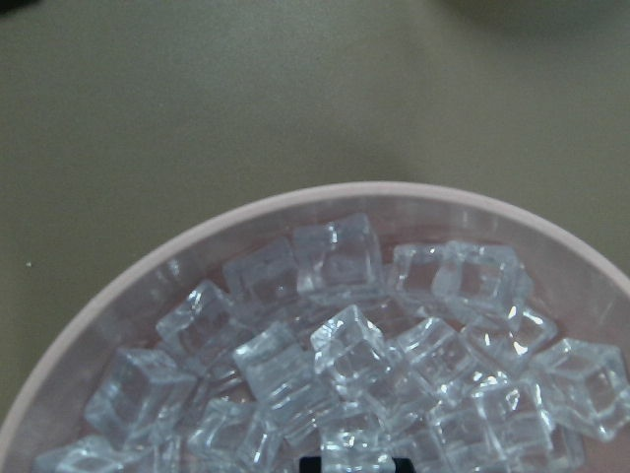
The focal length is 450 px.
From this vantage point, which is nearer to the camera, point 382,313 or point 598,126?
point 382,313

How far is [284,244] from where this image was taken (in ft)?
0.45

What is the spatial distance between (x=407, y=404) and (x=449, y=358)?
24 millimetres

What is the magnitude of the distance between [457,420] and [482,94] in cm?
14.8

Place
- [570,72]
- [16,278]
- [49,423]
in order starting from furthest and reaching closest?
[570,72]
[16,278]
[49,423]

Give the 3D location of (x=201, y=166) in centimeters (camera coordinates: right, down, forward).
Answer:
(-5.2, -3.1, 20.7)

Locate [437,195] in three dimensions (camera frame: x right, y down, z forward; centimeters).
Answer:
(3.0, -1.0, 11.4)

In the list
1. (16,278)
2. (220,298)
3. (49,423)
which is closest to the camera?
(49,423)

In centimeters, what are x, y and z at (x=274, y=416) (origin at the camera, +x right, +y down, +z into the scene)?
(-1.5, 6.5, 16.3)

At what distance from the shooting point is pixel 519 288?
14.3 centimetres

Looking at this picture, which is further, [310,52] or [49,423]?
[310,52]

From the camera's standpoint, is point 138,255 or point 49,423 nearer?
point 49,423

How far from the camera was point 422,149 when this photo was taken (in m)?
0.22

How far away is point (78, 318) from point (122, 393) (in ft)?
0.13

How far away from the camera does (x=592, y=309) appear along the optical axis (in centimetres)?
13.3

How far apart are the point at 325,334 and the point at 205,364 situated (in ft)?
0.14

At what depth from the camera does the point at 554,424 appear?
0.16m

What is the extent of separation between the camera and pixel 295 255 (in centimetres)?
14.1

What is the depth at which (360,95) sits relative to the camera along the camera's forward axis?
21.3cm

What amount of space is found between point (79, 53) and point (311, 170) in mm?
114

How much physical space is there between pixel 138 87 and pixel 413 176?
0.433ft

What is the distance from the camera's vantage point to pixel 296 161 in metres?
0.21

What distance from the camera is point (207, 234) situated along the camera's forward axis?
11.0cm
